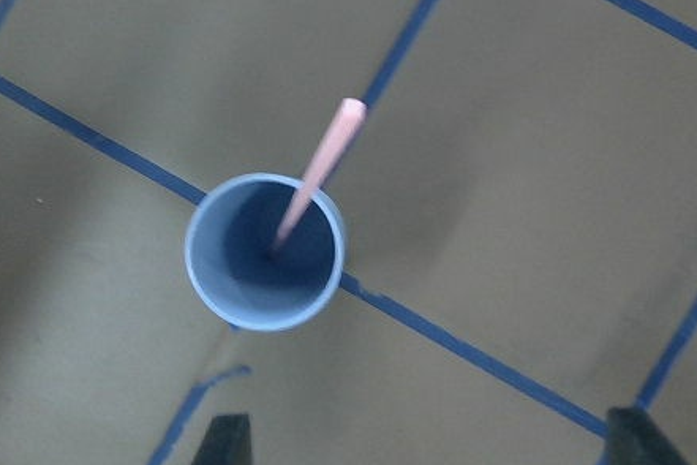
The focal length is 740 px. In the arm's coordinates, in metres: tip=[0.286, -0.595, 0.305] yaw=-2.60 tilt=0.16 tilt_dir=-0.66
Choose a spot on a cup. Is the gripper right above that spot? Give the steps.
Cup: pixel (261, 291)
Going straight down, the gripper lands at: (421, 281)
Gap right in the image ≈ -0.092 m
Gap up in the image ≈ 0.002 m
Image right, in the arm's axes = (cos(yaw), sin(yaw)) = (cos(-2.60), sin(-2.60)) = (-0.857, -0.516)
Image up, in the arm's axes = (-sin(yaw), cos(yaw)) = (0.516, -0.857)
Move = gap right · image right + gap up · image up = -0.092 · (-0.857, -0.516) + 0.002 · (0.516, -0.857) = (0.080, 0.046) m
New position = tip + move = (0.286, -0.595) + (0.080, 0.046) = (0.366, -0.549) m
Distance to move = √(0.080² + 0.046²) = 0.092 m
Lined up (within 0.02 m)? 0.092 ≥ 0.02, so no
